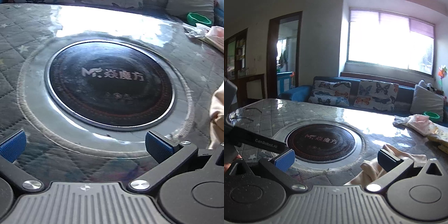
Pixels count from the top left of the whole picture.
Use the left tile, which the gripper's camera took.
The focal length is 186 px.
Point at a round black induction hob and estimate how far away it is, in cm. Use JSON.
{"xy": [110, 83], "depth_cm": 30.5}
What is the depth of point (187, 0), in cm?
154.2
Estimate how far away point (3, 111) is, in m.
0.235
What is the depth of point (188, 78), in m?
0.342
